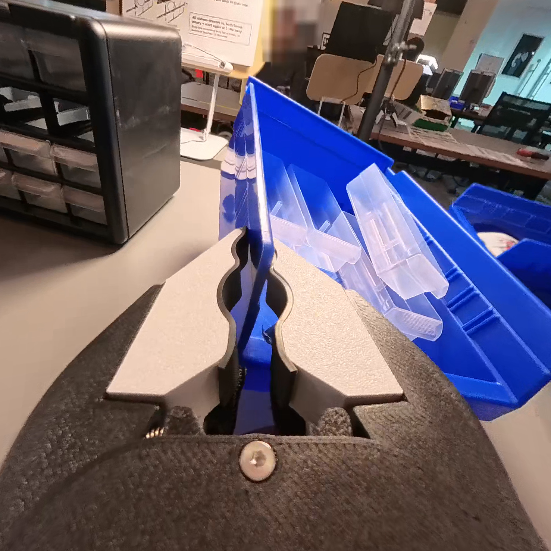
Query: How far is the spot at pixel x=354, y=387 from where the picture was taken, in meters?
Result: around 0.070 meters
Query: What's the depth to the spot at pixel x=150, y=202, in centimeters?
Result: around 36.8 centimeters
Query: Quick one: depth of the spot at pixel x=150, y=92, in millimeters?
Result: around 295 millimeters
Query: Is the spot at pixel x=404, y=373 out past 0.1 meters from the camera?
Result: no
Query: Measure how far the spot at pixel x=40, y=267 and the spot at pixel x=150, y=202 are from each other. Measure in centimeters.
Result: around 14.0 centimeters
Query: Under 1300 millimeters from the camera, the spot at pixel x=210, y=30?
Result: yes
